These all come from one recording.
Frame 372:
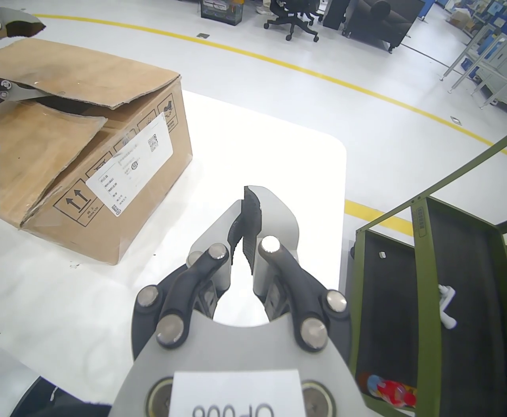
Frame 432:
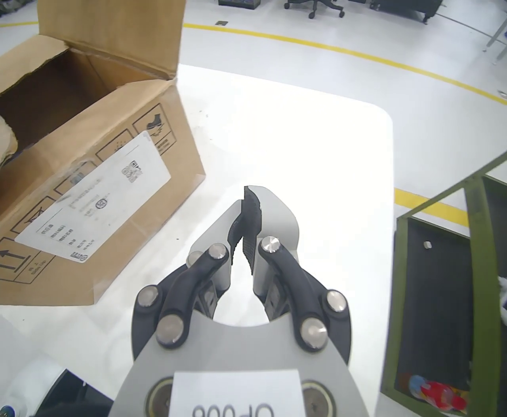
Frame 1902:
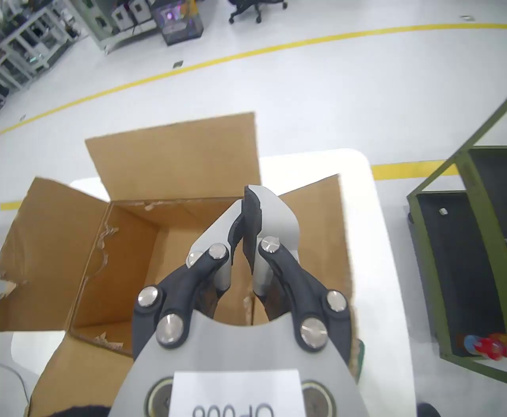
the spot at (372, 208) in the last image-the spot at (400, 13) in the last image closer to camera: spot at (372, 208) in the last image
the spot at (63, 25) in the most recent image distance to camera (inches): 127
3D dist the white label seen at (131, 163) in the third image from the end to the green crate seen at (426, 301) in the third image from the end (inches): 29
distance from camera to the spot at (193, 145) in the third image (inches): 11
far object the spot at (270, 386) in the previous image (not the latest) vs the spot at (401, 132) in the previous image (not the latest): spot at (401, 132) in the previous image (not the latest)
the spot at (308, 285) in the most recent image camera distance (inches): 3
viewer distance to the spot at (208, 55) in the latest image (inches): 77
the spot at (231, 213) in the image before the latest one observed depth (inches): 5
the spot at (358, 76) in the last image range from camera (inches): 55
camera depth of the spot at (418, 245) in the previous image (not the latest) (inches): 29
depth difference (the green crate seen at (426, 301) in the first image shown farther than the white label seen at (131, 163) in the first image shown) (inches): 9
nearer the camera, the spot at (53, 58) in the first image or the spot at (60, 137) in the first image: spot at (60, 137) in the first image
